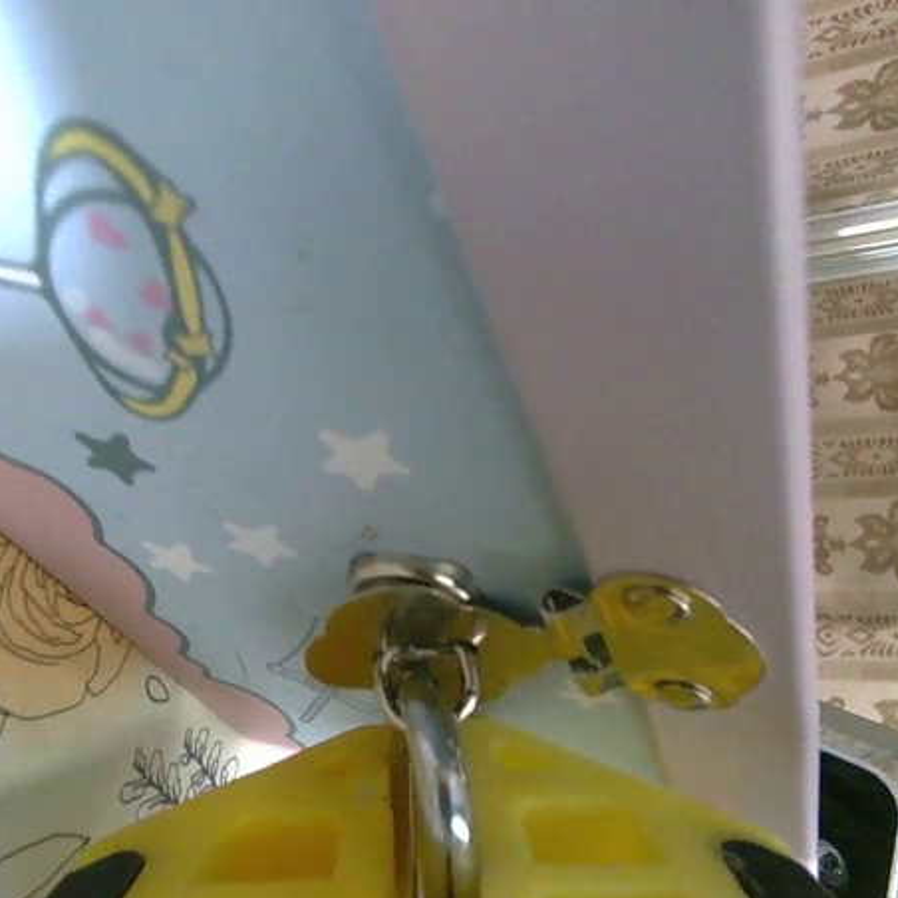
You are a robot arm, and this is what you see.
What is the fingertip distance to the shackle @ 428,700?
approximately 23 millimetres
